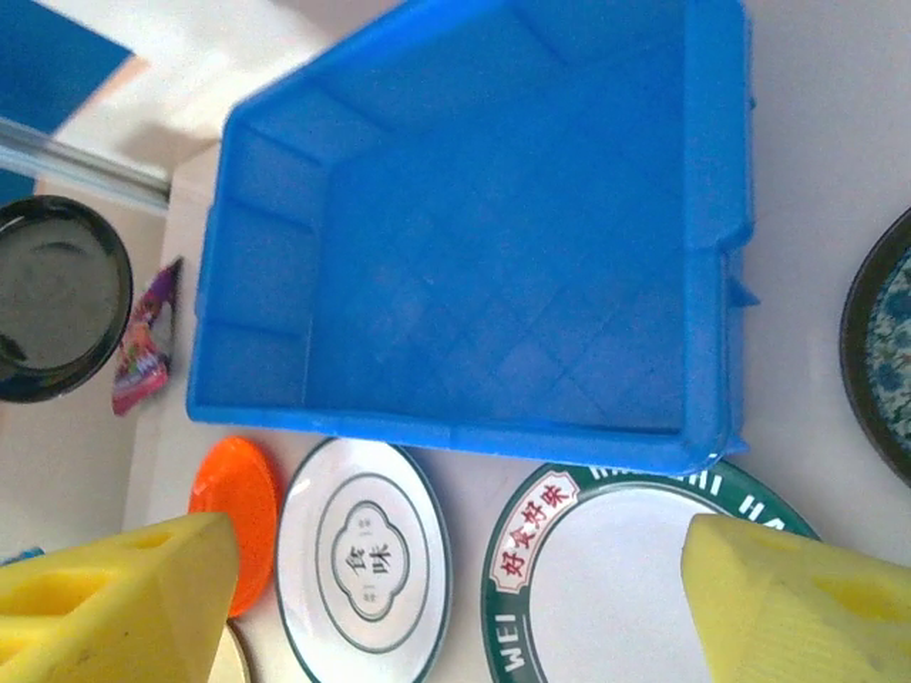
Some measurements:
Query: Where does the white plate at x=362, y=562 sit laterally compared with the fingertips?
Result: left by 6.7 cm
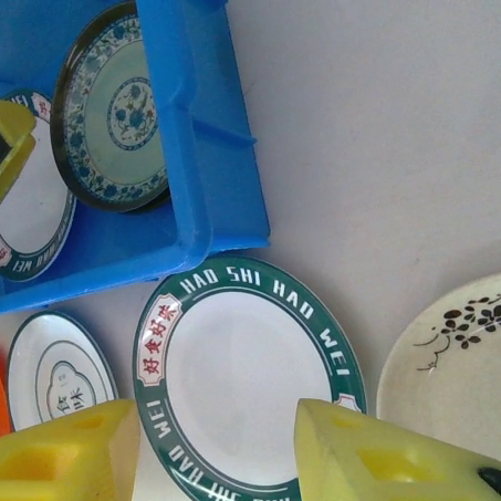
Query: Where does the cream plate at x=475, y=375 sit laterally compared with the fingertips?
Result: right by 13.0 cm
